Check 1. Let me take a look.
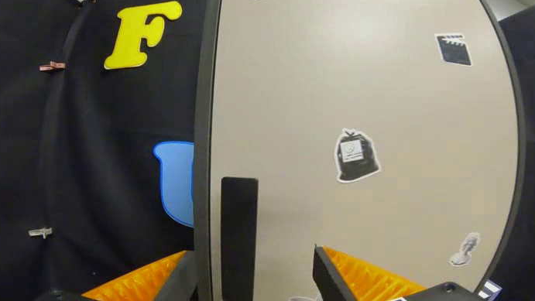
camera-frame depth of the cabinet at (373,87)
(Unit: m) 0.213 m
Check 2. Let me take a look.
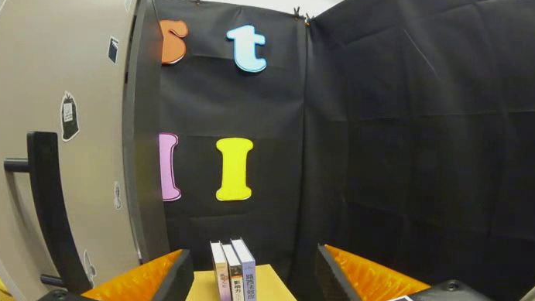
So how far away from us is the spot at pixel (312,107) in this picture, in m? 1.191 m
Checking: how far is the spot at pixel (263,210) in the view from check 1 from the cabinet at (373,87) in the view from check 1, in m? 0.167 m
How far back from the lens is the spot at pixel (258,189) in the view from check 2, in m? 1.142 m
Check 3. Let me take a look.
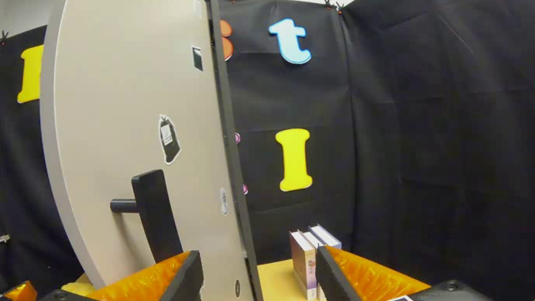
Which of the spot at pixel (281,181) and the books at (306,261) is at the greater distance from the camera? the spot at pixel (281,181)
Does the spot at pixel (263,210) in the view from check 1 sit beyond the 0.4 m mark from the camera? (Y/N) N
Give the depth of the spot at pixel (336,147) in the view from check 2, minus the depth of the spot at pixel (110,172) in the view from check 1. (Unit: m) 0.482 m
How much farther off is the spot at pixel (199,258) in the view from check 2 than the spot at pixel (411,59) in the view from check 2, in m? 0.400 m
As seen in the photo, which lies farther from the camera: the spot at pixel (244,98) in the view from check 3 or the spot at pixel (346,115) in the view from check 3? the spot at pixel (346,115) in the view from check 3
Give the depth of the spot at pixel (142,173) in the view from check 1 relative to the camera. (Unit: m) 0.566 m
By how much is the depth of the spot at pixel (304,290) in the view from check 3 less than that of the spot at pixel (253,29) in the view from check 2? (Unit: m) 0.407 m
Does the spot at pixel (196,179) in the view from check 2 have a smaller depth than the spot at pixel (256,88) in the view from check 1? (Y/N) N
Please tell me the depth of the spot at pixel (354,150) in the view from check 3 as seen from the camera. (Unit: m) 1.233 m
